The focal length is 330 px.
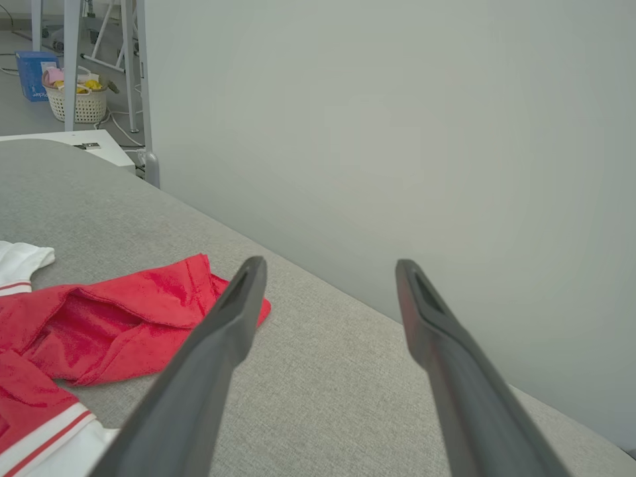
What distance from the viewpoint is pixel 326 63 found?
19.72 inches

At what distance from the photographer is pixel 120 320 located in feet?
0.922

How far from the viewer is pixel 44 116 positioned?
4.479 feet

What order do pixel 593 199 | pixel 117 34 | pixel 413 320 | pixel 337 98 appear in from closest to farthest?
pixel 413 320, pixel 593 199, pixel 337 98, pixel 117 34

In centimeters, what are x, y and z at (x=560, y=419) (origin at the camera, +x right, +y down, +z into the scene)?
(28.4, 21.3, 37.4)

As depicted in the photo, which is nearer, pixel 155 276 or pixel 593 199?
pixel 155 276

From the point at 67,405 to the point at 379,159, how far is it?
47.1cm

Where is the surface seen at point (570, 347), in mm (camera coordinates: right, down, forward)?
(381, 165, 486)

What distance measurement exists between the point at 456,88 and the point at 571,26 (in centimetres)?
13.0

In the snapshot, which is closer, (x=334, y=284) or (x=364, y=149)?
(x=364, y=149)

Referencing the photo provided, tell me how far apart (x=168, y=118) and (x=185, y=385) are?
0.813 m

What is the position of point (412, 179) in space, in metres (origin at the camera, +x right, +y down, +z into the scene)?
(0.146, -0.091, 0.505)

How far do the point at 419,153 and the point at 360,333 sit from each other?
10.84 inches

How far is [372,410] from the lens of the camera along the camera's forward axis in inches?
12.10

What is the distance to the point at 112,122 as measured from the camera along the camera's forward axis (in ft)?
4.778

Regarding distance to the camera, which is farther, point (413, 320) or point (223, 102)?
point (223, 102)

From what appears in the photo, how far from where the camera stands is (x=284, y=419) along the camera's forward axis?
0.914 feet

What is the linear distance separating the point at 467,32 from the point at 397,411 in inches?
17.44

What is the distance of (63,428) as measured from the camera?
0.212m

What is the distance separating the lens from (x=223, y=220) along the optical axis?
2.585 ft

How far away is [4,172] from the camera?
451 millimetres

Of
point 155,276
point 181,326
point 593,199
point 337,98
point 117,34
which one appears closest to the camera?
point 181,326

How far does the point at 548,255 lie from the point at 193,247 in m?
0.484
